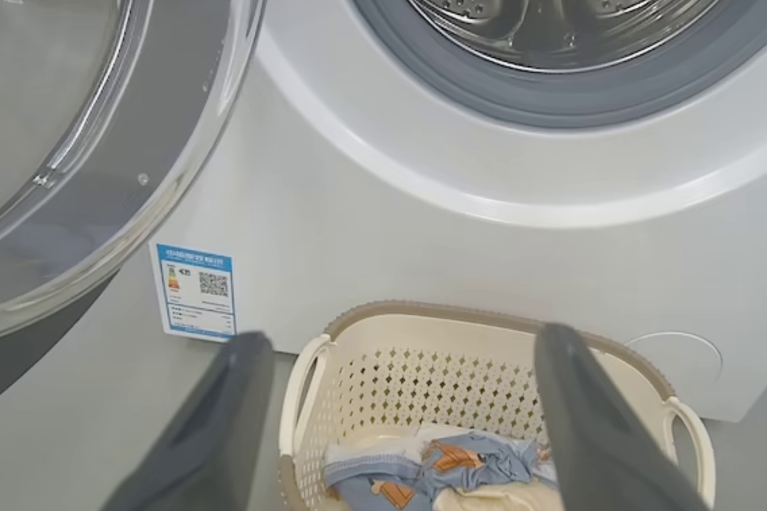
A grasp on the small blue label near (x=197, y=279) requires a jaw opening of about 69 millimeters.
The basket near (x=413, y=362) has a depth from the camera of 573 millimeters.
